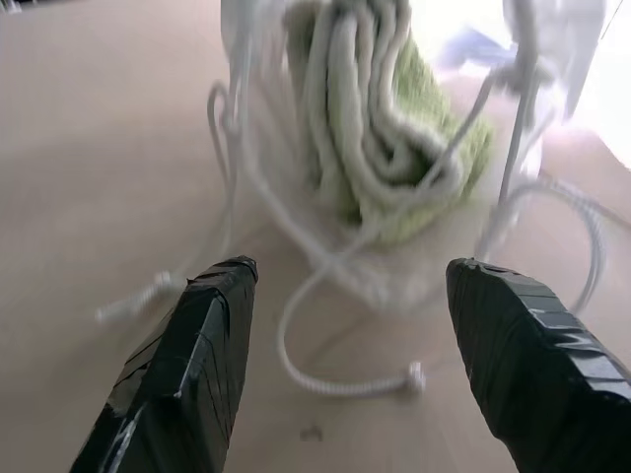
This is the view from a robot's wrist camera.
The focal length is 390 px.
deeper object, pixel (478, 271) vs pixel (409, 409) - pixel (409, 409)
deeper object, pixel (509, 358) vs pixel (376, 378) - pixel (376, 378)
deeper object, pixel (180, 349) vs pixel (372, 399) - pixel (372, 399)
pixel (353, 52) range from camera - 0.140 m
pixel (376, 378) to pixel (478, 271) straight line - 0.089 m
